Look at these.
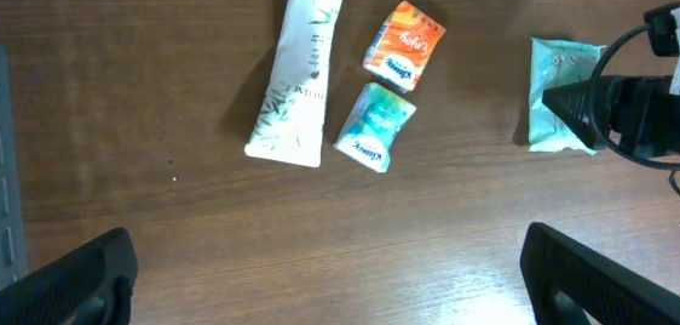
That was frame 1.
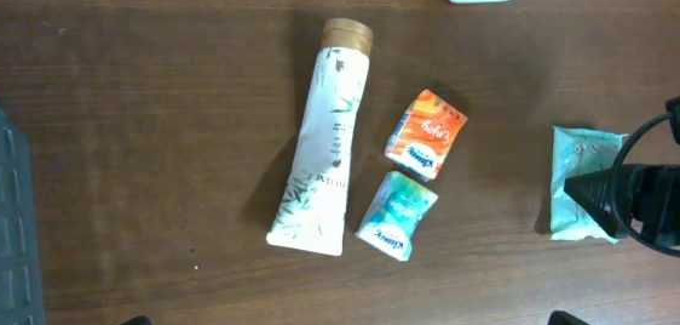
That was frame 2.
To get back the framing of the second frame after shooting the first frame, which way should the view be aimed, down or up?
up
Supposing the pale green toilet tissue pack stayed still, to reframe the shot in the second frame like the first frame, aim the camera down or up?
down
